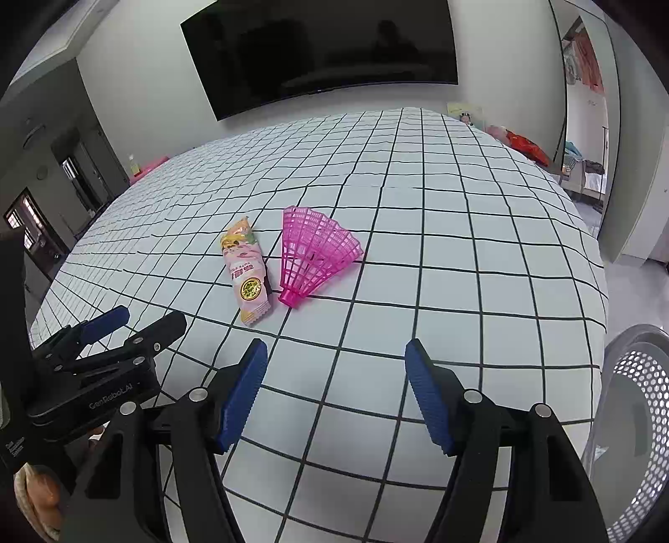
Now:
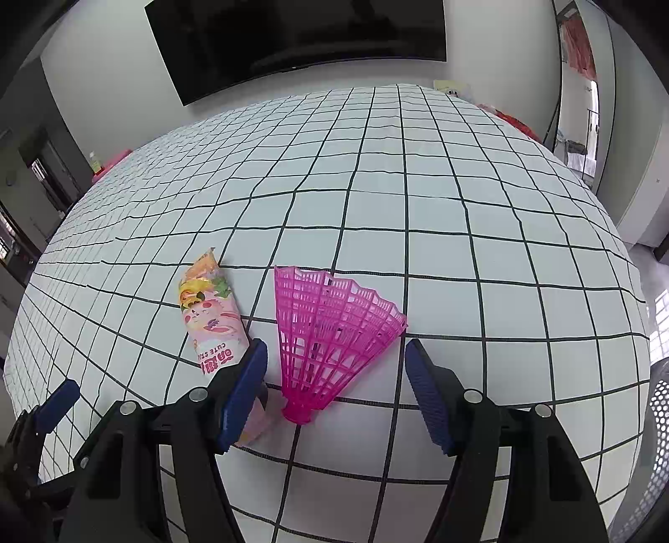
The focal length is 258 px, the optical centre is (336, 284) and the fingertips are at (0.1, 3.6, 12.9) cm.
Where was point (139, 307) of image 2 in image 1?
[186, 259]
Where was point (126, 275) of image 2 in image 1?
[175, 242]
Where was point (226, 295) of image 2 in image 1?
[253, 243]
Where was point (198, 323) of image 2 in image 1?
[233, 253]
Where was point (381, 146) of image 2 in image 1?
[375, 156]
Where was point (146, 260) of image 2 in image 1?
[193, 231]
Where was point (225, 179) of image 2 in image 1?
[258, 179]
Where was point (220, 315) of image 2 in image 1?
[248, 251]
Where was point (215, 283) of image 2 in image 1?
[247, 237]
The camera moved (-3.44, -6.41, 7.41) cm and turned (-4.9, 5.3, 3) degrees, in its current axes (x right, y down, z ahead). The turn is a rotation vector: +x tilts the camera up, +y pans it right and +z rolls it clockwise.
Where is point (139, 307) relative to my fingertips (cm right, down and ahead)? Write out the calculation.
Same point in image 1: (186, 259)
Lens distortion: too large to triangulate
Depth ≈ 17.9 cm
Right of the camera ≈ -17.4 cm
Down from the camera ≈ 2.0 cm
From the fingertips = (right, down, depth) - fingertips = (-17.4, 2.0, 17.9) - (0.1, 3.6, 12.9) = (-17.5, -1.6, 5.0) cm
Between the fingers? no
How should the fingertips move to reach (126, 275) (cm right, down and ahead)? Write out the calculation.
Same point in image 1: (175, 242)
Lens distortion: too large to triangulate
Depth ≈ 20.8 cm
Right of the camera ≈ -22.4 cm
Down from the camera ≈ -1.0 cm
From the fingertips = (right, down, depth) - fingertips = (-22.4, -1.0, 20.8) - (0.1, 3.6, 12.9) = (-22.5, -4.6, 7.9) cm
Between the fingers? no
